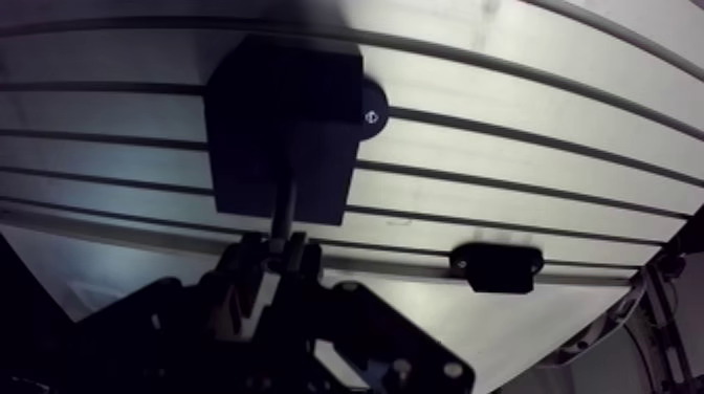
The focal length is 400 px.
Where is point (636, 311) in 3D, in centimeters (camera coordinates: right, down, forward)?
(147.6, 53.1, 161.5)

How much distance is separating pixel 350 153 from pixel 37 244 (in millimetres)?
412

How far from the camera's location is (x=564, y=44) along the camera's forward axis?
207mm

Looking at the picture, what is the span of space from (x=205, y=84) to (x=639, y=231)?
1.415 feet

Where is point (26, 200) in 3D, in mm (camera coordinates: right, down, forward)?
(-348, -8, 332)

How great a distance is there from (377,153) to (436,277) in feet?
0.546

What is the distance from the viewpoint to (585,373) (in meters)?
1.567

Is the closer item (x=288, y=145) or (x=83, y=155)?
(x=288, y=145)

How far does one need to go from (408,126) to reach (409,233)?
11.7 cm

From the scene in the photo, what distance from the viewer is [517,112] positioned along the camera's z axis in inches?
9.85

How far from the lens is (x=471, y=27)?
207mm

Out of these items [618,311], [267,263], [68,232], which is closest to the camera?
[267,263]

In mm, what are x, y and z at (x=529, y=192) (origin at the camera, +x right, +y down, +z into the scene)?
(151, -13, 310)

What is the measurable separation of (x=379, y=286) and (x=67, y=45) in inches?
13.77

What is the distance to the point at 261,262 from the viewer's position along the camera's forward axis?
0.526ft

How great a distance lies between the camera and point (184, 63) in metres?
0.227

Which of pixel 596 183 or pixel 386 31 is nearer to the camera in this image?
pixel 386 31

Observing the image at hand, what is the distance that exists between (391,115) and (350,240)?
0.138 meters

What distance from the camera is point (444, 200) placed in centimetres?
31.9

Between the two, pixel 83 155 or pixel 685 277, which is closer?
pixel 83 155

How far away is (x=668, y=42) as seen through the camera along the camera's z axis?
19.1cm

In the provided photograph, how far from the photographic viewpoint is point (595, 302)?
439mm

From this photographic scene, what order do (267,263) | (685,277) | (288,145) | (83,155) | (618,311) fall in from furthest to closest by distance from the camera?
(685,277) → (618,311) → (83,155) → (288,145) → (267,263)
